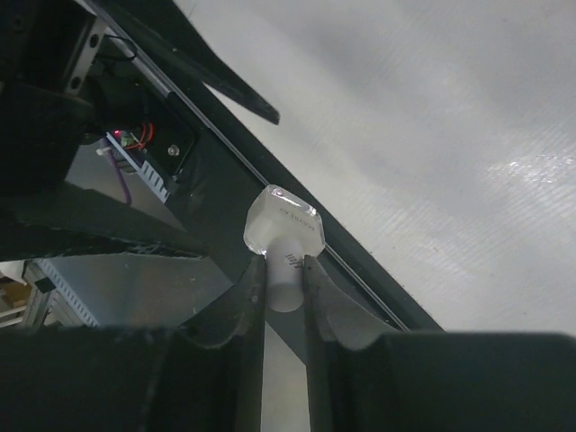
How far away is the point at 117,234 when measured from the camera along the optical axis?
137mm

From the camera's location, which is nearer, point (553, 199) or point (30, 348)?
point (30, 348)

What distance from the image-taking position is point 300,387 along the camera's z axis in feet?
1.47

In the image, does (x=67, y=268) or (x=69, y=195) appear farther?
(x=67, y=268)

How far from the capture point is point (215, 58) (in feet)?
0.43

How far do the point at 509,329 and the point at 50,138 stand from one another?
14.27 inches

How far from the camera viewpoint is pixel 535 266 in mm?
286

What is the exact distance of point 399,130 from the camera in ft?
1.00

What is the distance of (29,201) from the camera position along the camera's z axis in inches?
4.90

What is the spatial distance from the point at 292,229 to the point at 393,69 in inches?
8.19

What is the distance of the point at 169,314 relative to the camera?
533 millimetres

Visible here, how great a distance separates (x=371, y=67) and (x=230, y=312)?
10.97 inches

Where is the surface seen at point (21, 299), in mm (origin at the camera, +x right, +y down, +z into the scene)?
(-1716, 503, 2225)

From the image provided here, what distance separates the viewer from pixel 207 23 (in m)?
0.37

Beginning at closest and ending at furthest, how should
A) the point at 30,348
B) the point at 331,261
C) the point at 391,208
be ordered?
the point at 30,348 < the point at 391,208 < the point at 331,261

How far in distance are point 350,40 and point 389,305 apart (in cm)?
25.4

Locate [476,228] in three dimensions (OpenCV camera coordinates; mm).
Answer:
(160, 6, 299)

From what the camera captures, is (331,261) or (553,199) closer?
(553,199)

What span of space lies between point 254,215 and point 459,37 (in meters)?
0.23

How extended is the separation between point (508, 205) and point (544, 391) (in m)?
0.29

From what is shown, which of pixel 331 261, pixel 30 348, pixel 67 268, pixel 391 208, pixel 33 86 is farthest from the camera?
pixel 67 268

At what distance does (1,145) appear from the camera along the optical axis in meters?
0.13

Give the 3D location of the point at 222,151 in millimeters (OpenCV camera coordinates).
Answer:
(-75, -78, 399)
